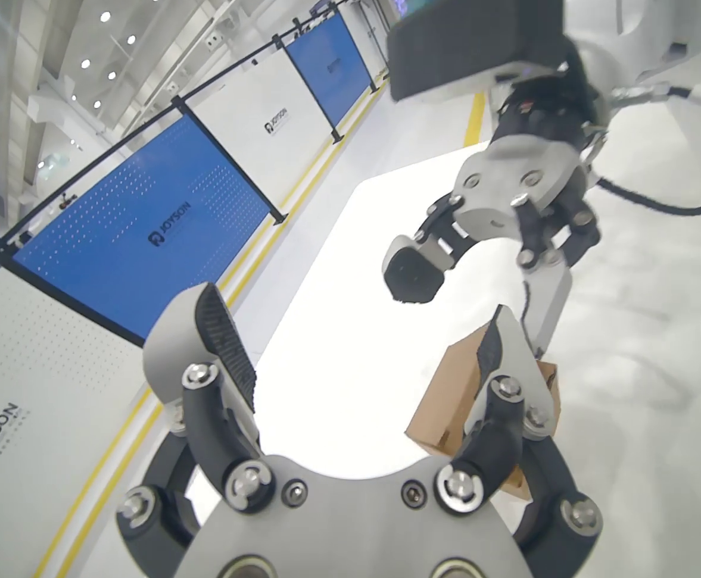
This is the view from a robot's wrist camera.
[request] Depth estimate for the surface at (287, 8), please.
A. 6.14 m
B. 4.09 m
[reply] B. 4.09 m
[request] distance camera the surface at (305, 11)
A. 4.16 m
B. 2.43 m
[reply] A. 4.16 m
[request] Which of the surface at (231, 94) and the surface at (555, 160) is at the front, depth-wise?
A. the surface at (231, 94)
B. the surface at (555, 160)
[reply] B. the surface at (555, 160)
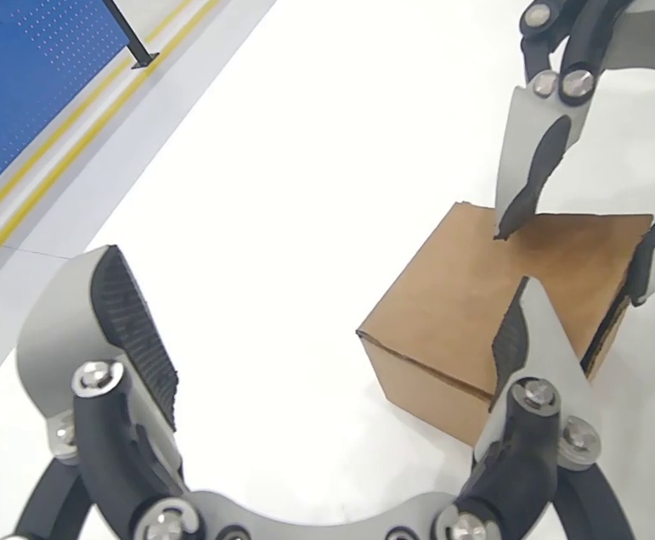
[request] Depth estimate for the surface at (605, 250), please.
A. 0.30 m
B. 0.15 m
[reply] B. 0.15 m
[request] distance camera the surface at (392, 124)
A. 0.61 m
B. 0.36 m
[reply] B. 0.36 m
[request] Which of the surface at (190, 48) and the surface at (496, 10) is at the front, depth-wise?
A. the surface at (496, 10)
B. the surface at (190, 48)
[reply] A. the surface at (496, 10)
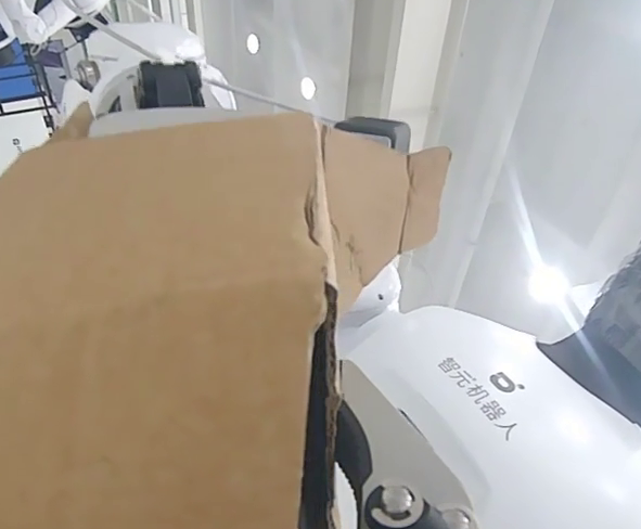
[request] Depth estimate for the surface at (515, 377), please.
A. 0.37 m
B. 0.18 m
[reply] A. 0.37 m
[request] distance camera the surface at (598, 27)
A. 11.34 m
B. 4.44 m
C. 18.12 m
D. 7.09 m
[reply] B. 4.44 m
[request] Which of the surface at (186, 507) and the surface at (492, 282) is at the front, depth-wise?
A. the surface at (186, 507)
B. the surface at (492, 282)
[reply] A. the surface at (186, 507)
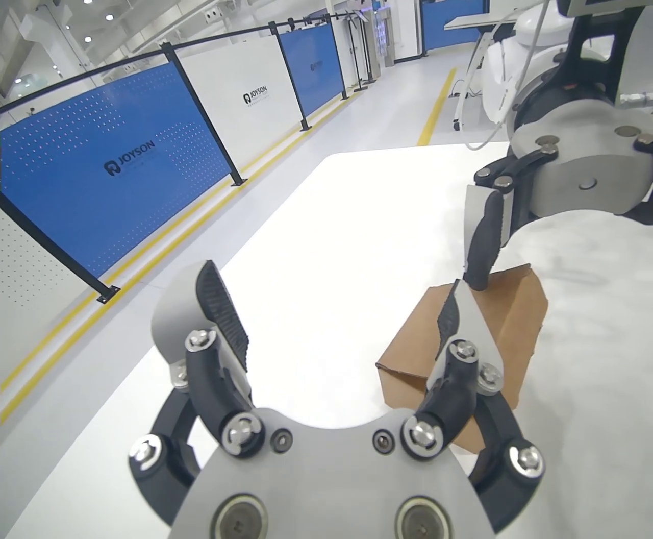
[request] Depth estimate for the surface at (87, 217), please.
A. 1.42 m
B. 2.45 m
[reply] A. 1.42 m
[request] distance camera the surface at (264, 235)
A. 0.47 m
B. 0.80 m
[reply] A. 0.47 m
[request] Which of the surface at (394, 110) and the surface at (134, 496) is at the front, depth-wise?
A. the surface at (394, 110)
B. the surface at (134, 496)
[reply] B. the surface at (134, 496)
